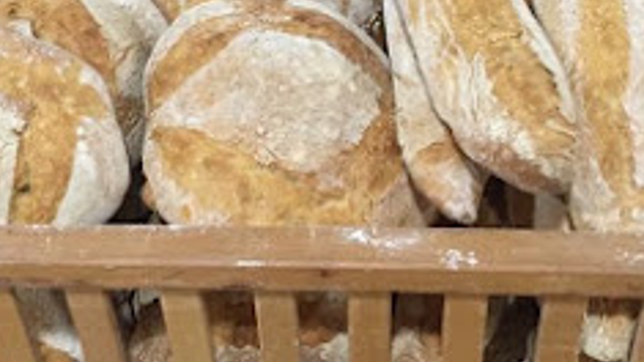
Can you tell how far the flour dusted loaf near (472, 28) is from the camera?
The flour dusted loaf near (472, 28) lies at roughly 1.30 m from the camera.
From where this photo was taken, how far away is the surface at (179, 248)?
From the viewpoint of this photo, the surface at (179, 248) is 1.25 m away.
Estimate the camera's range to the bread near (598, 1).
From the lens, the bread near (598, 1) is about 1.31 m away.
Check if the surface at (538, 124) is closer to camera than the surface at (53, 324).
yes
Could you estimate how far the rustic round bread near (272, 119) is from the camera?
Relative to the camera, the rustic round bread near (272, 119) sits at a depth of 1.35 m.
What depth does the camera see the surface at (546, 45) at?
The surface at (546, 45) has a depth from the camera of 1.30 m.
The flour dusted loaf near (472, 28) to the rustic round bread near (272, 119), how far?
The distance from the flour dusted loaf near (472, 28) to the rustic round bread near (272, 119) is 0.18 m.
